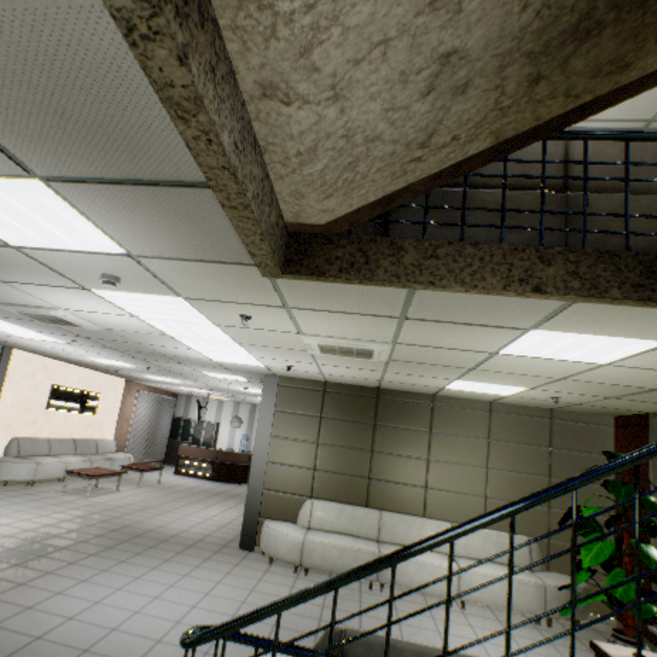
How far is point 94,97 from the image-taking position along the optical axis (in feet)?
5.22

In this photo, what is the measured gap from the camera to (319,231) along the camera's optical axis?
2986mm

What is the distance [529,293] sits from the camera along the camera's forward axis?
2844 mm

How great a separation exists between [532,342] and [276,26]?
139 inches

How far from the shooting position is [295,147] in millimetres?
2145

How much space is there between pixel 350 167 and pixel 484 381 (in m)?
4.92

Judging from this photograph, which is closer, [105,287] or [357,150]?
[357,150]

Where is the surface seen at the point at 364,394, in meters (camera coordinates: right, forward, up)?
(0.64, 8.79, -1.27)

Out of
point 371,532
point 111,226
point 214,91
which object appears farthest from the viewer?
point 371,532

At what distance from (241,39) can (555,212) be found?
245 centimetres

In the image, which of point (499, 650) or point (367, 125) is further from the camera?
point (499, 650)

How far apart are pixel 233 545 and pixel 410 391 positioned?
442cm

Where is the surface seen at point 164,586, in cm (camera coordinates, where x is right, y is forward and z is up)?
(-219, 574, -342)

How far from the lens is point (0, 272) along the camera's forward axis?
3.99 meters

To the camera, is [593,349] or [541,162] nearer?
[541,162]

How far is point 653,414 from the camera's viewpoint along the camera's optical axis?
7412 millimetres

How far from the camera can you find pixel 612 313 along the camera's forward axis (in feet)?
10.8

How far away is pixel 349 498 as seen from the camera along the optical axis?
27.4 ft

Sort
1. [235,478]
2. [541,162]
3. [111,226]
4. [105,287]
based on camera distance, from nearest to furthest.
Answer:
[111,226] < [541,162] < [105,287] < [235,478]

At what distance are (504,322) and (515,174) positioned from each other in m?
1.10

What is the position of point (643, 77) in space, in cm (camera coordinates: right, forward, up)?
(187, 301, 151)

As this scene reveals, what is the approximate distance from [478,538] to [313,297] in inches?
246

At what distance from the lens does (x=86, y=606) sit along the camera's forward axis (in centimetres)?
475
